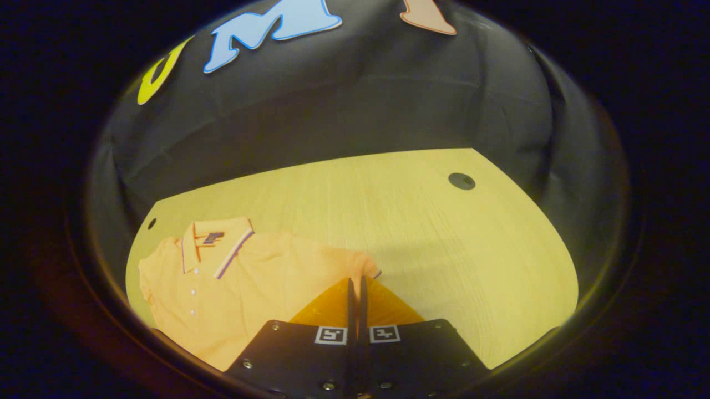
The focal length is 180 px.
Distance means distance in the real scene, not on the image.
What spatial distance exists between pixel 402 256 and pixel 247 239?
21.5 centimetres

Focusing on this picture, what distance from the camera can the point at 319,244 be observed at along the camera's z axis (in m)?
0.21

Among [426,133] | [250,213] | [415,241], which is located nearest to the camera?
[415,241]

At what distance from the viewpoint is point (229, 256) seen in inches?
7.51

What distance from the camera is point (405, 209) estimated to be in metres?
0.24

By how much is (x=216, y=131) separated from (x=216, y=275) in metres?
0.35

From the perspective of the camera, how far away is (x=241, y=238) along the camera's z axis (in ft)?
0.71

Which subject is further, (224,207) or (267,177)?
(267,177)

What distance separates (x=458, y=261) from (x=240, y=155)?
472mm

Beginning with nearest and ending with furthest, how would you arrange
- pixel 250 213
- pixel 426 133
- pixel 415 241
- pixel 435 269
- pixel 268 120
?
pixel 435 269, pixel 415 241, pixel 250 213, pixel 268 120, pixel 426 133

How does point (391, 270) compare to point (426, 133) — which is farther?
point (426, 133)

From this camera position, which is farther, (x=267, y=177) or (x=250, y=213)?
(x=267, y=177)

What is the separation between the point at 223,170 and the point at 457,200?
0.51 meters

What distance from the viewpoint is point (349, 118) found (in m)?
0.32

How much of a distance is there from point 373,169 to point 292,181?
0.505ft

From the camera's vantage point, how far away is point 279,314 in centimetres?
13.9

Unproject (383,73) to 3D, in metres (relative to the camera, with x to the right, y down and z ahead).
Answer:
(0.056, -0.295, 0.257)

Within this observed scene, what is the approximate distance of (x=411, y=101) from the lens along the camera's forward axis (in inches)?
11.88

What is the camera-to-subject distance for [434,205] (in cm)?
23.9

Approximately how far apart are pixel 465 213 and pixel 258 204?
0.33 meters

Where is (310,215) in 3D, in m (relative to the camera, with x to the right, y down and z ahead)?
(-0.065, 0.018, 0.249)

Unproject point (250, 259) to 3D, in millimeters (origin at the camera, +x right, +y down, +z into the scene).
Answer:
(-137, 82, 192)

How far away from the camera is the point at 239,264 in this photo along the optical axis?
0.18 metres
